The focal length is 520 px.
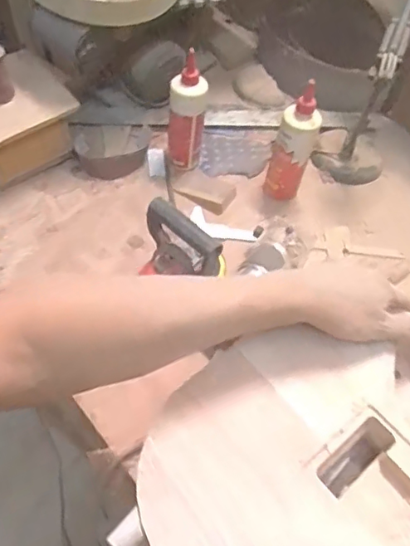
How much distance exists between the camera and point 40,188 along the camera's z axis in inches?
36.84

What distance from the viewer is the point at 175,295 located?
0.39 meters

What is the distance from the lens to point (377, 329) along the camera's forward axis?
0.46m

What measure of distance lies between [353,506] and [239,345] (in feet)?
0.49

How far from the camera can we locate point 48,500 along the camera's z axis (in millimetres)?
1477

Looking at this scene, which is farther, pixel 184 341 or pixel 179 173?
pixel 179 173

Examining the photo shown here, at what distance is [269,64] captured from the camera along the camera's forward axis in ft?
3.78

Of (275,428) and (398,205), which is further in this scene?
(398,205)

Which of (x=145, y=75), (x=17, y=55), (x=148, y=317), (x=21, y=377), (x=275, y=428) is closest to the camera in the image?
(x=21, y=377)

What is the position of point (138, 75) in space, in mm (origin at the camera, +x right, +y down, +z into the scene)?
(-138, -408, 1045)

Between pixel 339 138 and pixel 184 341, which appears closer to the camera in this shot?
pixel 184 341

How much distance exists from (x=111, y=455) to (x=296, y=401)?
1.181 ft

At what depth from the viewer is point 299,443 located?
1.384 feet

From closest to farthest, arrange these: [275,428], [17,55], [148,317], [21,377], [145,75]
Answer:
[21,377] → [148,317] → [275,428] → [17,55] → [145,75]

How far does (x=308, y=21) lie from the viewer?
1.21 m

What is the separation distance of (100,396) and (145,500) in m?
0.35

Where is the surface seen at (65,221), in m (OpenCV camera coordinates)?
(-0.246, -0.091, 0.905)

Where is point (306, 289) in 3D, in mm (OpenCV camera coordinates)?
(81, 12, 426)

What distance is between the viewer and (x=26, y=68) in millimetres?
964

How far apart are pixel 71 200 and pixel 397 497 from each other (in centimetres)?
72.2

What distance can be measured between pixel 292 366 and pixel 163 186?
612 millimetres

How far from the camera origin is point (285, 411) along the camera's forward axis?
17.20 inches

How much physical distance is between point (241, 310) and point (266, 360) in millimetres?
75
